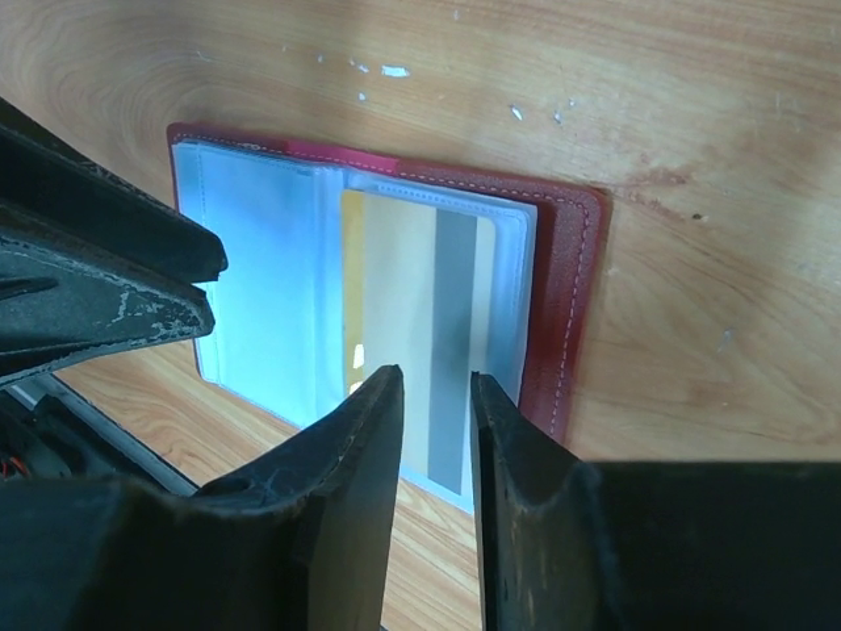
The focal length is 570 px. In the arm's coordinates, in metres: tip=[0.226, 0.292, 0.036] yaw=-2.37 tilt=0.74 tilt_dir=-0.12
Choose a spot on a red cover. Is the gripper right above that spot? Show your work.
Red cover: at (572, 220)
Where the gripper would land: (456, 365)
Error right in the image: about 0.029 m
Error up in the image: about 0.041 m
Image right, in the arm's axes = (cos(yaw), sin(yaw)) = (cos(-2.37), sin(-2.37)) = (-0.717, -0.697)
Image up, in the arm's axes = (-sin(yaw), cos(yaw)) = (0.697, -0.717)
Move = error right * image right + error up * image up = 0.029 * (-0.717, -0.697) + 0.041 * (0.697, -0.717) = (0.008, -0.050) m
Target = tip + move = (0.226, 0.292) + (0.008, -0.050) = (0.234, 0.242) m
Distance to move = sqrt(0.008^2 + (-0.050)^2) = 0.051 m
Lined up (within 0.02 m)? 0.051 >= 0.02, so no
